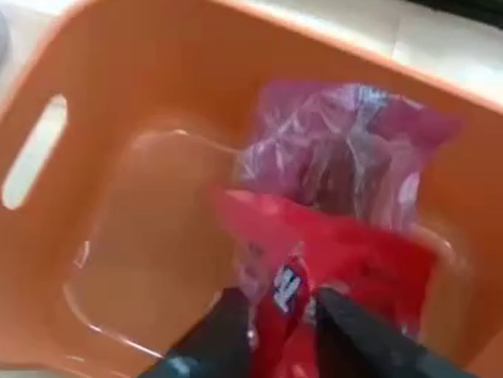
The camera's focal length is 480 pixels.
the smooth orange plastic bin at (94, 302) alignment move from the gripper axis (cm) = left by 6.1, then down by 2.3
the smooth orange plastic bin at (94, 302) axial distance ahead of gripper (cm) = 4.5
